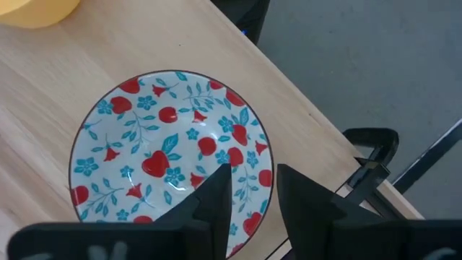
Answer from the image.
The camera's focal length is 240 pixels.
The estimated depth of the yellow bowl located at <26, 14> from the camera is 17 cm.
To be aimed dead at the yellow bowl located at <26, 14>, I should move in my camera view up.
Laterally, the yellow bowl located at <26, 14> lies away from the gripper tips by 16 cm left.
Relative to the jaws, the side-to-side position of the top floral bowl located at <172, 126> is 5 cm left.
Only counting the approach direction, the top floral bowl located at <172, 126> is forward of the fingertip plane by 6 cm.
